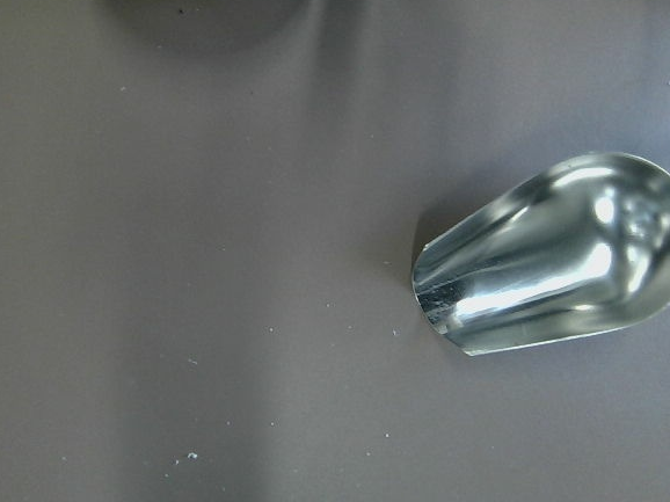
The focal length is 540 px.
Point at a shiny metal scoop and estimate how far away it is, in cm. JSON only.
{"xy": [569, 257], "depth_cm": 30.1}
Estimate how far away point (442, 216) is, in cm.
32.6
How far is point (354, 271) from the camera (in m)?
0.327
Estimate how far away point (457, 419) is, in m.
0.328
